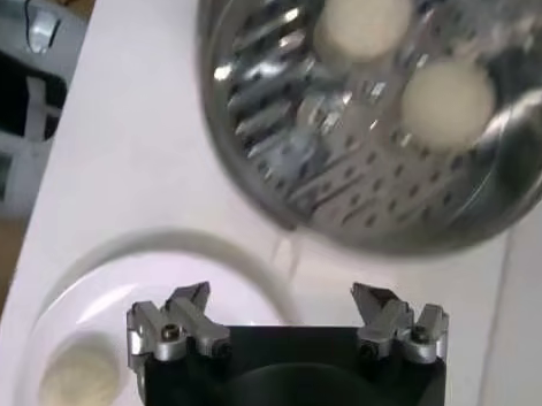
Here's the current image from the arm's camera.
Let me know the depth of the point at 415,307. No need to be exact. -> 19 inches
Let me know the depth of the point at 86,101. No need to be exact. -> 18 inches
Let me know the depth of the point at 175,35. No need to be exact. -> 19 inches
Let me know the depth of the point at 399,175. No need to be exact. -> 13 inches
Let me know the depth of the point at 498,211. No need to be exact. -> 12 inches
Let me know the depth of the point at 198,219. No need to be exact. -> 18 inches
